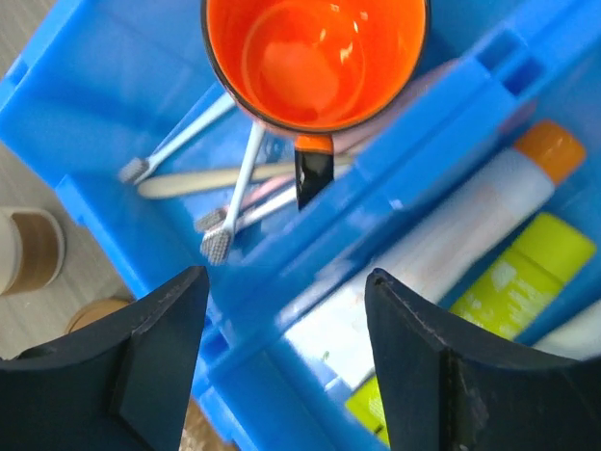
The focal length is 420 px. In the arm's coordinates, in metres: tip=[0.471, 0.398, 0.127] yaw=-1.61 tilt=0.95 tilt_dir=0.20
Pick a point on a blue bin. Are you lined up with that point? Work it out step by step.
Blue bin: at (584, 56)
Going straight down, the gripper lands at: (285, 274)
Offset right in the image ~ 0.094 m
Offset up in the image ~ 0.067 m
Image right, in the arm's axes = (cos(yaw), sin(yaw)) = (cos(-1.61), sin(-1.61)) = (-0.039, -0.999)
Image up, in the arm's axes = (-sin(yaw), cos(yaw)) = (0.999, -0.039)
Move = offset right * image right + offset up * image up = 0.094 * (-0.039, -0.999) + 0.067 * (0.999, -0.039) = (0.063, -0.097) m
Goal = tip + move = (0.471, 0.398) + (0.063, -0.097) = (0.534, 0.301) m
Distance to move = sqrt(0.063**2 + (-0.097)**2) = 0.116 m
Lined up (within 0.02 m)? 0.116 >= 0.02, so no
